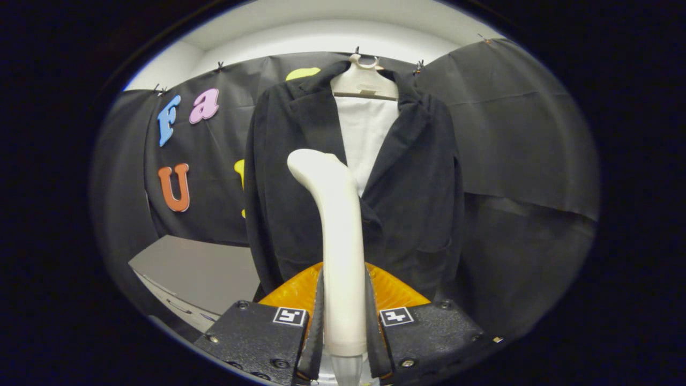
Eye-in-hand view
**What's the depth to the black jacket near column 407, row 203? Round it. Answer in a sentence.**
The depth of the black jacket near column 407, row 203 is 28 centimeters.

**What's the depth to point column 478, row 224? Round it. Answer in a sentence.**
The depth of point column 478, row 224 is 47 centimeters.

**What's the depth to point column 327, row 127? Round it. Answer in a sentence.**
The depth of point column 327, row 127 is 24 centimeters.

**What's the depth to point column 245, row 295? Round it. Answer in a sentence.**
The depth of point column 245, row 295 is 25 centimeters.

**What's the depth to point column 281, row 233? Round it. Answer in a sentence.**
The depth of point column 281, row 233 is 25 centimeters.

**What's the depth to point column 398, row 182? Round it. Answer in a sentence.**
The depth of point column 398, row 182 is 27 centimeters.

